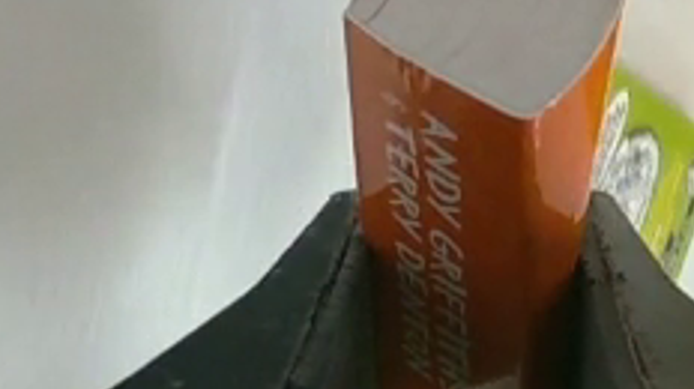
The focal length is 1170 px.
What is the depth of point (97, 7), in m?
0.30
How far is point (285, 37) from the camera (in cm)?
35.5
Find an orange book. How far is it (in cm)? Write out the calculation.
Pixel: (486, 10)
Edge pixels: (360, 177), (587, 198)
Apparent span = √((587 − 360)² + (198 − 177)²) = 228 px
Actual span ≈ 2.4 cm
Distance = focal length × actual span / apparent span = 1170 × 2.4 / 228 = 12.3 cm
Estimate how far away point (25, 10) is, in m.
0.28
